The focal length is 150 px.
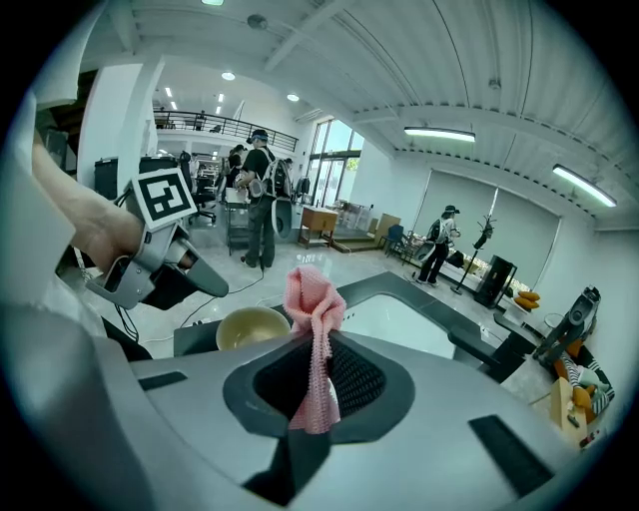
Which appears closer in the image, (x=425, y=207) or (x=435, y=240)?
(x=435, y=240)

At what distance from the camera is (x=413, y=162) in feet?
11.17

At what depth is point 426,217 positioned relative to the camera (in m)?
3.45

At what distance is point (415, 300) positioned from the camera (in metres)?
0.51

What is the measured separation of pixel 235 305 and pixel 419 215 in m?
4.44

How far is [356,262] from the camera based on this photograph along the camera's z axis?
276.8 centimetres

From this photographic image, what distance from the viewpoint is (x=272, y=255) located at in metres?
1.93

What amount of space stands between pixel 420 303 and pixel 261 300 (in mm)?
1353

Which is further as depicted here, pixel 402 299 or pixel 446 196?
pixel 446 196

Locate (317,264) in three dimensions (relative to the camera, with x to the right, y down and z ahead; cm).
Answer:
(-9.7, 13.7, 235.2)

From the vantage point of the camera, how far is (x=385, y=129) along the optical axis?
2734mm

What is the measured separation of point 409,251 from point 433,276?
3.433 feet

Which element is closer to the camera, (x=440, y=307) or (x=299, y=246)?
(x=440, y=307)

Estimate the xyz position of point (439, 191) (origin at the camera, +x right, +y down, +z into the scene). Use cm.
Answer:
(299.9, -168.0, 312.1)

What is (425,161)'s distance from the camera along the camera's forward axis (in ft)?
10.41

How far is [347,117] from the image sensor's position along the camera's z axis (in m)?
2.37

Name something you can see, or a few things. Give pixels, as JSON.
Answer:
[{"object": "bowl", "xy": [250, 324]}, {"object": "cloth", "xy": [312, 298]}]

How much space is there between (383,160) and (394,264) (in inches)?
128.64
